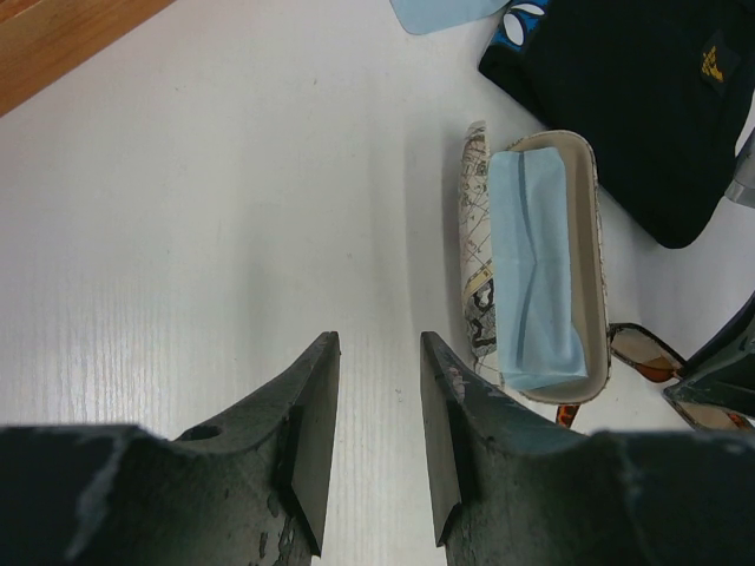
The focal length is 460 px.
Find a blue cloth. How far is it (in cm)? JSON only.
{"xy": [540, 354], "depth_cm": 25.5}
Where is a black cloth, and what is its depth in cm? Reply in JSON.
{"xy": [649, 77], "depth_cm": 32.4}
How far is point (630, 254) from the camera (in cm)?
33.2
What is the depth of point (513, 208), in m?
0.282
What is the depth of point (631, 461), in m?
0.032
